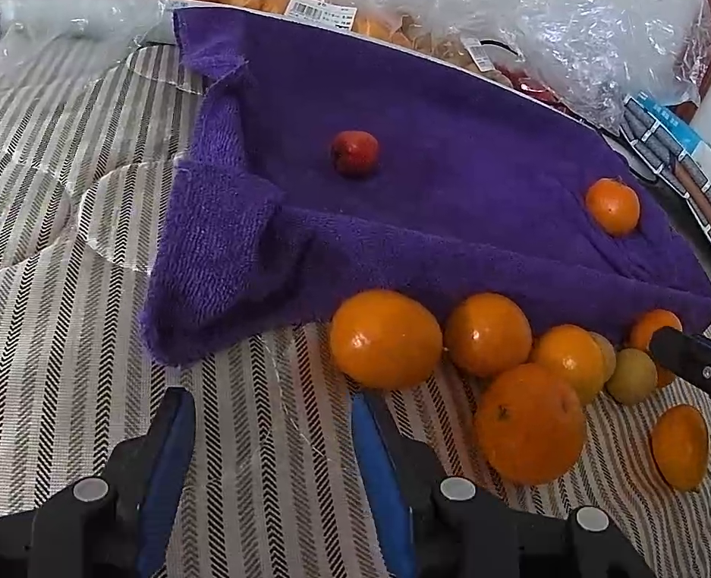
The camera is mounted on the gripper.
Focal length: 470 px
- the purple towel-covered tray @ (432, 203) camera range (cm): 23.5
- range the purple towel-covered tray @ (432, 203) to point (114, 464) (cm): 19.6
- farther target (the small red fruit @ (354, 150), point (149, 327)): small red fruit @ (354, 150)
